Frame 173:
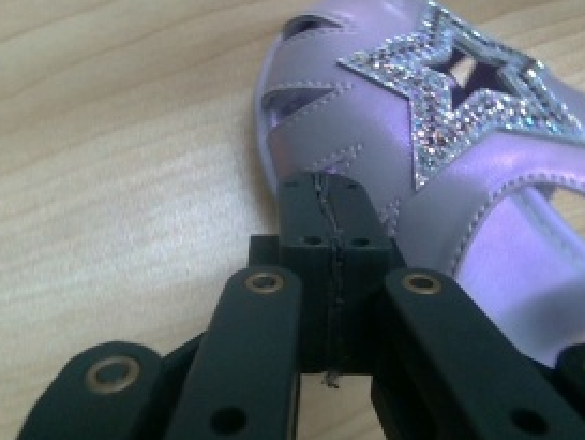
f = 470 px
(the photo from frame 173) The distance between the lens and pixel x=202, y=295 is 12.0 centimeters.
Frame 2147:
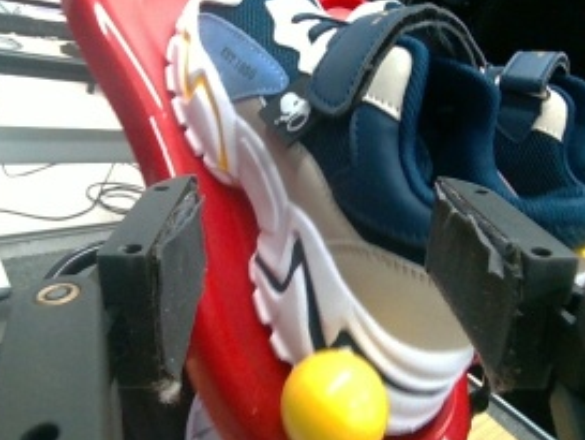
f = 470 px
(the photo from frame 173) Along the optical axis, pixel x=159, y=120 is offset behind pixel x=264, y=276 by 5.3 centimeters.
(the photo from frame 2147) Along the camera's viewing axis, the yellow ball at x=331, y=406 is 13.1 centimeters out.
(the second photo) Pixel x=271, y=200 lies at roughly 18.0 centimeters from the camera.
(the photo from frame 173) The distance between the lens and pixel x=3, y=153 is 12.1 centimeters.
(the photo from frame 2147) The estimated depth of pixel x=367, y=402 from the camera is 13.4 centimeters.
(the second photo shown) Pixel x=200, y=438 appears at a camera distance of 30.4 centimeters.
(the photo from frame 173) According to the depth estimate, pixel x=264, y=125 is 12.9 centimeters from the camera.
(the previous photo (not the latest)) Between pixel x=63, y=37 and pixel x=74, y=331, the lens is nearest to pixel x=74, y=331.
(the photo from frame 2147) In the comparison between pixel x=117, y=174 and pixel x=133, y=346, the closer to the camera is pixel x=133, y=346.
